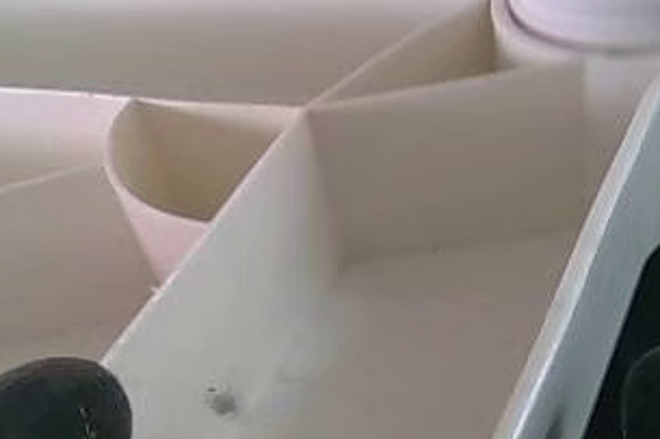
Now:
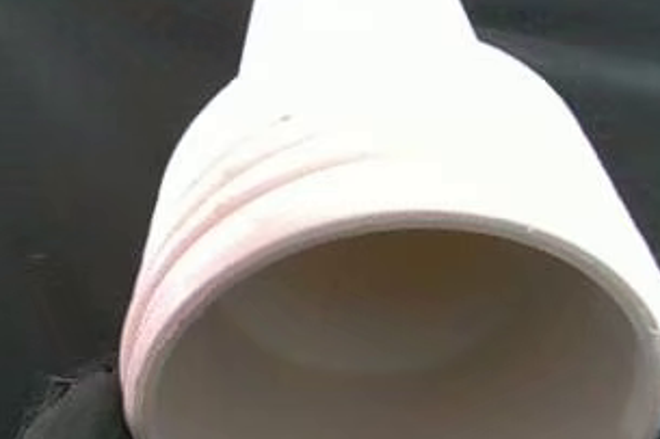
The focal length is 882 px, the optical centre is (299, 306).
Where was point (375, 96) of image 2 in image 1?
out of view
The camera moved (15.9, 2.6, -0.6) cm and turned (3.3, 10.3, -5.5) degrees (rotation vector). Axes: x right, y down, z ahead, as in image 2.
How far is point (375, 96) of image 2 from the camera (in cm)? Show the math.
In image 1: out of view, so can't triangulate
Depth by eye ≈ 7.5 cm
